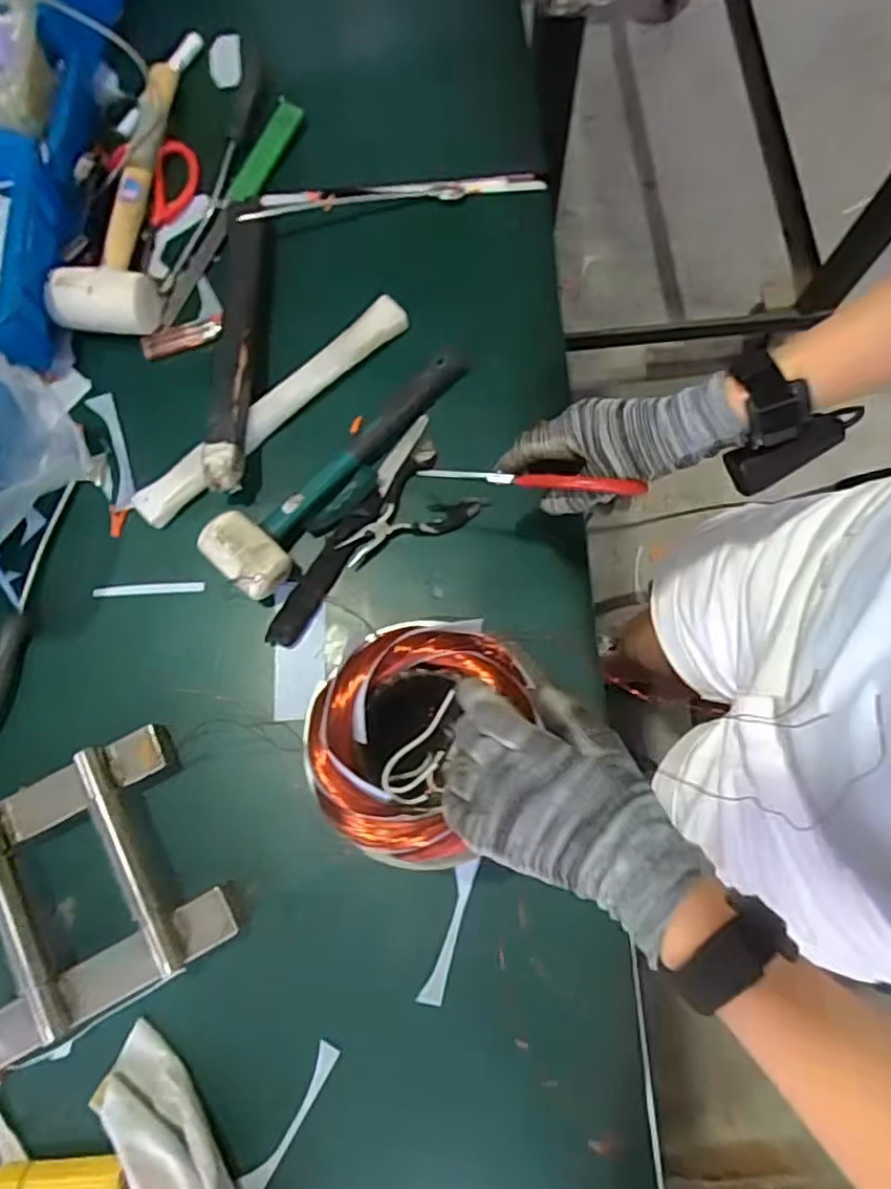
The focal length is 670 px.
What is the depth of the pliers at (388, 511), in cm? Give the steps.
Edges: (443, 470), (358, 569)
Real size across the line of sight ~ 11.7 cm
Size in pixels = sqrt((443 - 358)**2 + (569 - 470)**2) = 130 px
Depth = focal length * real size / size in pixels = 670 * 11.7 / 130 = 60.3 cm
